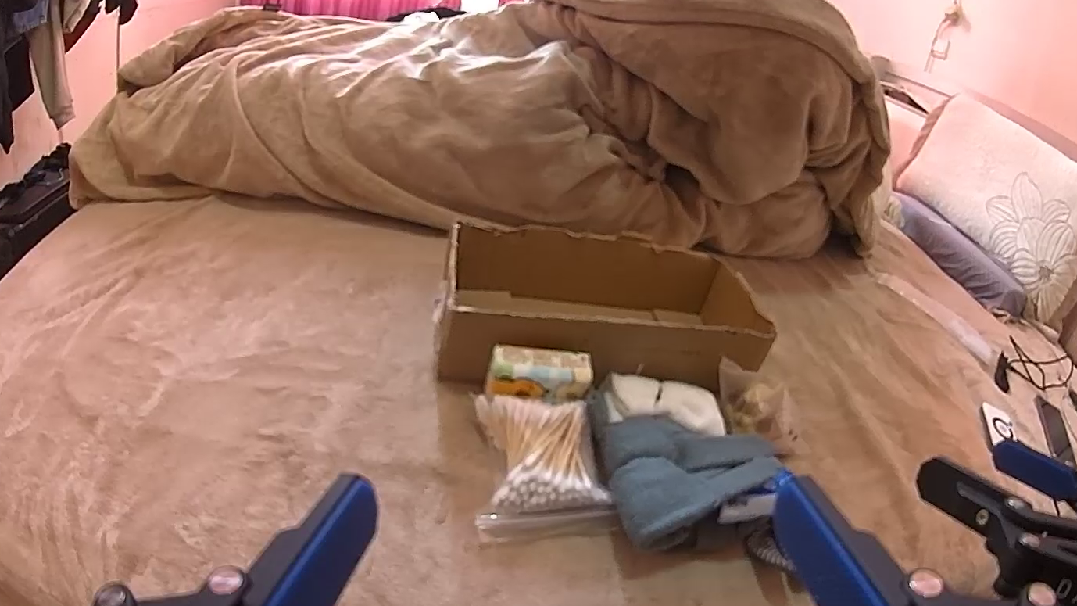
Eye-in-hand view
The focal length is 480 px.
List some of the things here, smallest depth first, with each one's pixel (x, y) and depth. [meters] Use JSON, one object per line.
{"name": "clear plastic bag", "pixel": [550, 485], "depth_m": 0.261}
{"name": "blue-gray cloth", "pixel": [665, 478], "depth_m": 0.261}
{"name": "white folded cloth", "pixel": [695, 408], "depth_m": 0.321}
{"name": "clear plastic bag", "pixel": [751, 403], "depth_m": 0.338}
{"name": "cardboard box", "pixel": [635, 306], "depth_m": 0.455}
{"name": "purple pillow", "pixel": [960, 258], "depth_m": 0.882}

